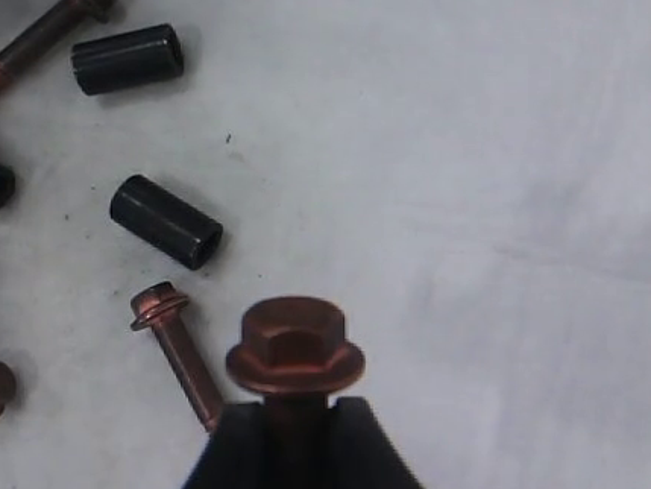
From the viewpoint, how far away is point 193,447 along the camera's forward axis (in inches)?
9.28

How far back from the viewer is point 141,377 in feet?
0.79

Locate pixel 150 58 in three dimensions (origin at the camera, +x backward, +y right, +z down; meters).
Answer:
(-0.240, -0.057, -0.061)

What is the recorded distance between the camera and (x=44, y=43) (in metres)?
0.26

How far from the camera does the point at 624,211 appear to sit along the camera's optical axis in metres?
0.23

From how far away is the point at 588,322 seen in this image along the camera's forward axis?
0.23 metres

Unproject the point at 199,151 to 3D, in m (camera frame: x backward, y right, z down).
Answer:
(-0.248, -0.042, -0.031)

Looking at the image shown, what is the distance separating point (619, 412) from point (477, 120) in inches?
3.81

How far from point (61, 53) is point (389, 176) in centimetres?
12.4

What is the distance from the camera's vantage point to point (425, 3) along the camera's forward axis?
0.25 metres

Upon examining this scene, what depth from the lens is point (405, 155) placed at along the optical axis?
0.787 feet

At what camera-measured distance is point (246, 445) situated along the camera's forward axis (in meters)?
0.10

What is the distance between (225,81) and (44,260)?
86 millimetres

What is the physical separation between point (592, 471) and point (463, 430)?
37mm

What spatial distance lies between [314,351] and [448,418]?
14.1cm

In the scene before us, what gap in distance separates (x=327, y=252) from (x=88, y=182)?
86mm

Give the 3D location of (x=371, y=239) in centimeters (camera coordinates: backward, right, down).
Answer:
(-23.8, 1.4, -0.2)

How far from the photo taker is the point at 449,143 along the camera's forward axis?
239 millimetres
